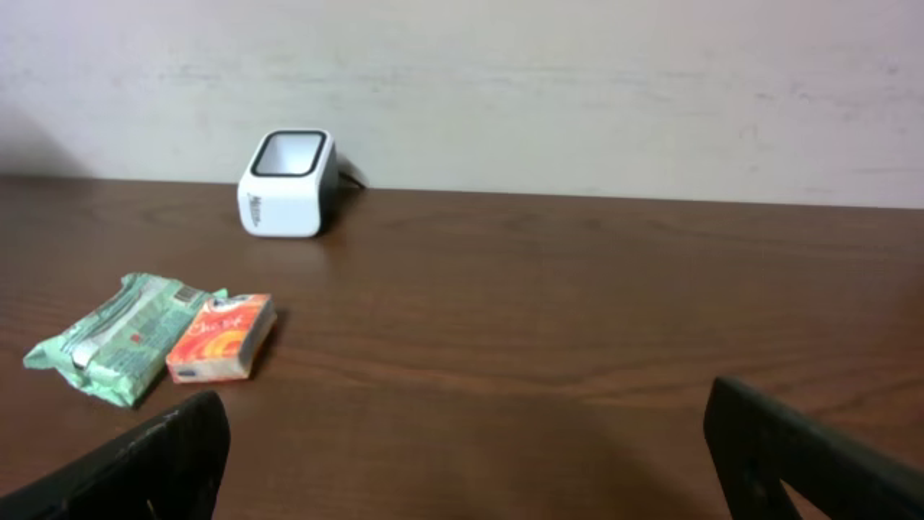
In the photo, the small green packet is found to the left of the gripper.
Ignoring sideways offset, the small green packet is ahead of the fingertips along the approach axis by 7.1 in.
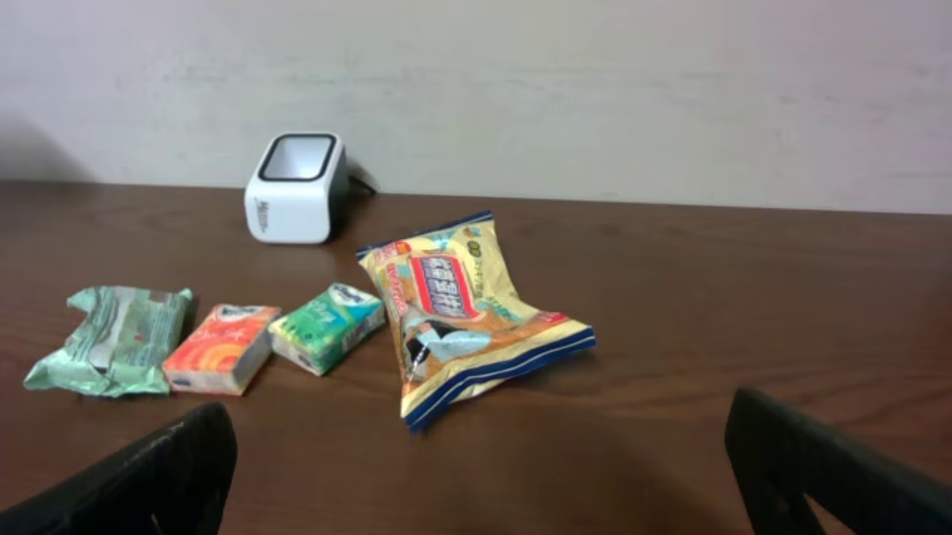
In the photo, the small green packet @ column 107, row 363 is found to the left of the gripper.
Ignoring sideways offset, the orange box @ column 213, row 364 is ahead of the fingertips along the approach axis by 7.3 in.
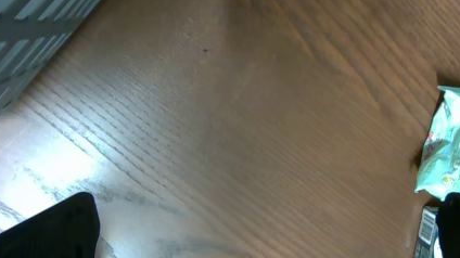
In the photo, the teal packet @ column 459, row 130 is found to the right of the gripper.
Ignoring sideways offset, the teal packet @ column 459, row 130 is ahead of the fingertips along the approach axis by 8.3 in.
